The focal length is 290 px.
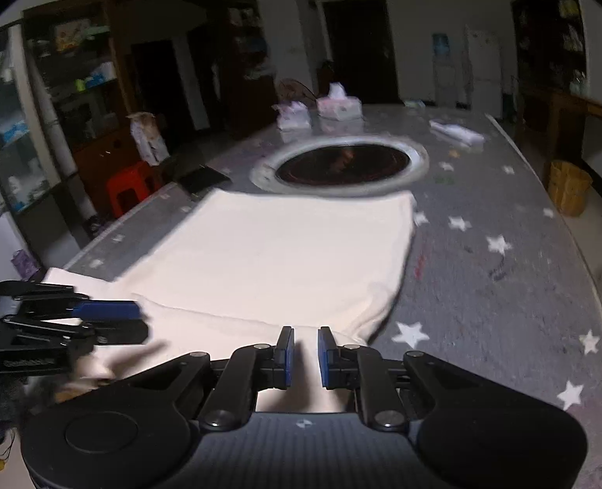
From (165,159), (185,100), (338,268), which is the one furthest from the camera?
(185,100)

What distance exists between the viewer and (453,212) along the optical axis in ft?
0.986

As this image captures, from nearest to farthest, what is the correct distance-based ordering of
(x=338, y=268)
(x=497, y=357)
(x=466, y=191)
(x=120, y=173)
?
(x=497, y=357) < (x=338, y=268) < (x=466, y=191) < (x=120, y=173)

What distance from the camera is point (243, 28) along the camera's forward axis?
10.258 ft

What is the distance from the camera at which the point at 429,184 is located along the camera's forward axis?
1.209ft

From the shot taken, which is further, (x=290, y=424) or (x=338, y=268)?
(x=338, y=268)

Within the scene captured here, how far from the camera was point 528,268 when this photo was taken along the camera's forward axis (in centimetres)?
20.8

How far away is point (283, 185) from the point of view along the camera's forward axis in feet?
1.451

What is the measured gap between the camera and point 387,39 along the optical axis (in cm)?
363.0

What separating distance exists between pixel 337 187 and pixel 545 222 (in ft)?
0.938

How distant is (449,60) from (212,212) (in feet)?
15.547

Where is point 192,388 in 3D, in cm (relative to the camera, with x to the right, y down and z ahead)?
(-3.0, 3.8, 6.7)

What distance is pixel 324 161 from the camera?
20.07 inches

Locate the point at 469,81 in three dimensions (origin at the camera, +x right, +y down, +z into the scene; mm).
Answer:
(2460, -2459, 3266)

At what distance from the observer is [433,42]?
333.7 cm

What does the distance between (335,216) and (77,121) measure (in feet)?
7.915

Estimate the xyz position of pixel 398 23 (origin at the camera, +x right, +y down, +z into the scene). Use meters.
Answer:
(1.512, -3.513, 3.390)

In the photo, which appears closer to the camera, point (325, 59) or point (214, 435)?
point (214, 435)

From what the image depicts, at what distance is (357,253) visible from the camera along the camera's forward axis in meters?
0.257

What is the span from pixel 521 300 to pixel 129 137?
251.9cm

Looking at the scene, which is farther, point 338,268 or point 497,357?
point 338,268

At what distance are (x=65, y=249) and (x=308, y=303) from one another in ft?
6.801

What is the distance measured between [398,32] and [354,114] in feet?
13.997
